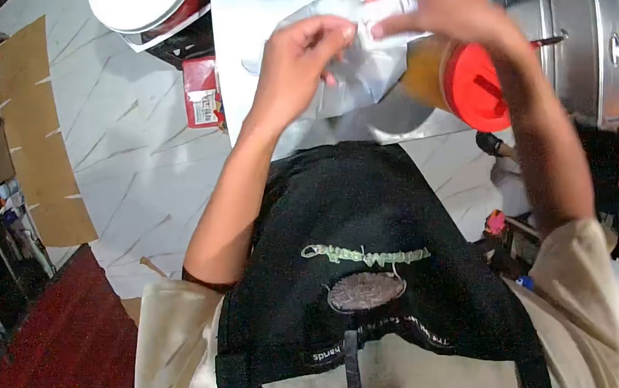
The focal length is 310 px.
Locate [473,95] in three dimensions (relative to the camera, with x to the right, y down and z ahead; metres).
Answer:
(0.233, -0.135, 0.380)

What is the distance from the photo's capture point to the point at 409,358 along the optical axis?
16.7cm

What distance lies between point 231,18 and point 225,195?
1.298 ft

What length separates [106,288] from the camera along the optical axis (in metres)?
1.49

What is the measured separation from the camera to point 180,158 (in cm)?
138.6

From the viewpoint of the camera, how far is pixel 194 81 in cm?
101.6

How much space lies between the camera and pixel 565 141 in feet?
0.72

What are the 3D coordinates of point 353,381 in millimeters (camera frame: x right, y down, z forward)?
(20, 106, 148)

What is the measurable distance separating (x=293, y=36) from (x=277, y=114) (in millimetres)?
83

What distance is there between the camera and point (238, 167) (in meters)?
0.32

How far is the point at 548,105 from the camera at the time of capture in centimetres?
21.6

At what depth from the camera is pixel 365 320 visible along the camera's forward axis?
7.28 inches

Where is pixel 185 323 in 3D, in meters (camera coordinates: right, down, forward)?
(-0.130, 0.136, 0.282)

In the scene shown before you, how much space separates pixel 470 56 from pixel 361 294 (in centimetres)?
34.9

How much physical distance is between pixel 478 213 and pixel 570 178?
1.75 meters

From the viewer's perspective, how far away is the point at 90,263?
57.60 inches
